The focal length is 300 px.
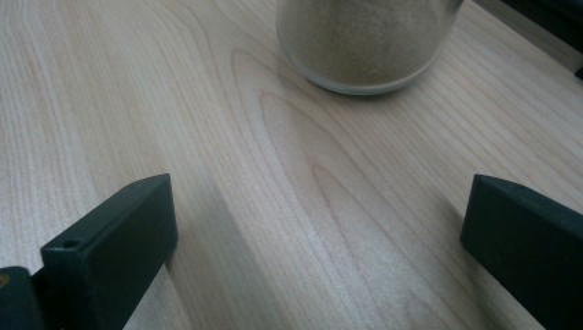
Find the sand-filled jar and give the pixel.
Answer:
(365, 41)

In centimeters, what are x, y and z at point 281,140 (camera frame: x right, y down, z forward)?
(-0.4, -1.1, 13.6)

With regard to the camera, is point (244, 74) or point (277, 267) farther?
point (244, 74)

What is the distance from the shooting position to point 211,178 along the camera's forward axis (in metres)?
0.125

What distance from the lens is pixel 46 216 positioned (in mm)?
117

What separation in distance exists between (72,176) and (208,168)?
2.26 inches

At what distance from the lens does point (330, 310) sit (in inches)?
4.04

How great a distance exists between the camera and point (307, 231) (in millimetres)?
116

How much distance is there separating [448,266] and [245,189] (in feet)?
0.262

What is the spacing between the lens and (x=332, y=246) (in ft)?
0.372

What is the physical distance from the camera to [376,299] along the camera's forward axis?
0.343 feet

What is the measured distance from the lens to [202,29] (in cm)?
16.8

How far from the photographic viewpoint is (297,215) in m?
0.119

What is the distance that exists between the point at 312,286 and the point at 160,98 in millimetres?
112

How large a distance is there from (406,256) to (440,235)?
0.57 inches

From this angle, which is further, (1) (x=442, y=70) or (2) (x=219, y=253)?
(1) (x=442, y=70)

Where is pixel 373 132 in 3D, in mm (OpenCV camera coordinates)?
(37, -15, 136)
